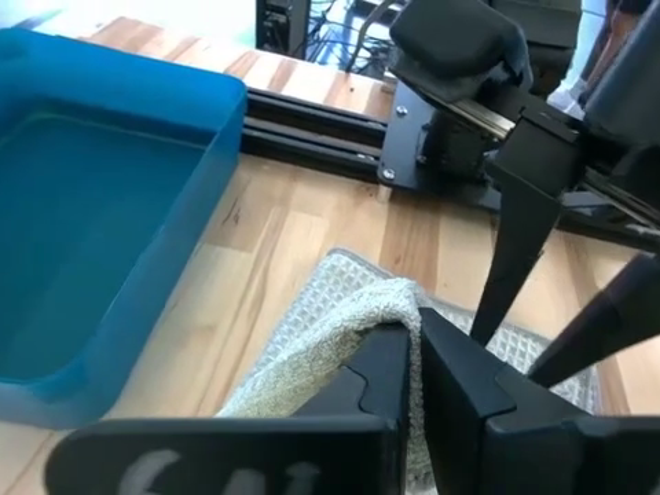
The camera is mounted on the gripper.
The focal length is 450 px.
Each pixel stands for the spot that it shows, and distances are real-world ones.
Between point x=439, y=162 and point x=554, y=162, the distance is twenty-four centimetres.
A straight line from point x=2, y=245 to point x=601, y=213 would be forty-four centimetres long.
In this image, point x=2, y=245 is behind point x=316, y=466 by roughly twenty-six centimetres.
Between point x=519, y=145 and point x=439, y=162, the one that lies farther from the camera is point x=439, y=162.
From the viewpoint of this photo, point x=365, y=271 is thirty centimetres away.
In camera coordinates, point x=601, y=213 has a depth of thirty-six centimetres.
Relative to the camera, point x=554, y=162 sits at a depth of fourteen centimetres.
